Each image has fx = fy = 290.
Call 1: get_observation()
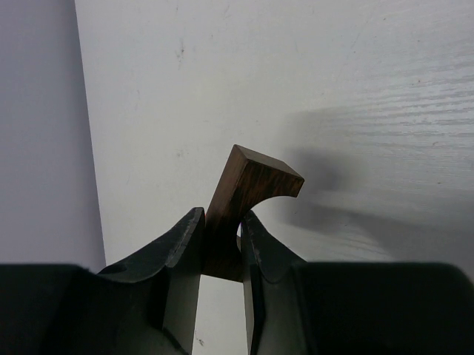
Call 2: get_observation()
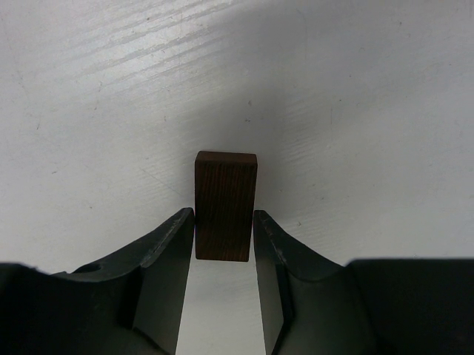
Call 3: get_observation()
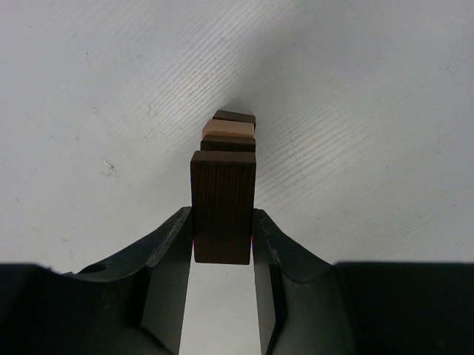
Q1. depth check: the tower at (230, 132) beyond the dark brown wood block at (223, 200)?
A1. Yes.

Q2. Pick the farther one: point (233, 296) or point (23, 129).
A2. Point (233, 296).

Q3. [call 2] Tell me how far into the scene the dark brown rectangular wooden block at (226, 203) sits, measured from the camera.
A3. Around 140 mm.

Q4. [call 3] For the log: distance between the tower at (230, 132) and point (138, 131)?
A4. Around 98 mm.

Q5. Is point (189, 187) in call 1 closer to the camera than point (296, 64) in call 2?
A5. No.

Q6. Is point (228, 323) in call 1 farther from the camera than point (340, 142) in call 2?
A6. Yes.

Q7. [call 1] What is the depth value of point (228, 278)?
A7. Around 143 mm.

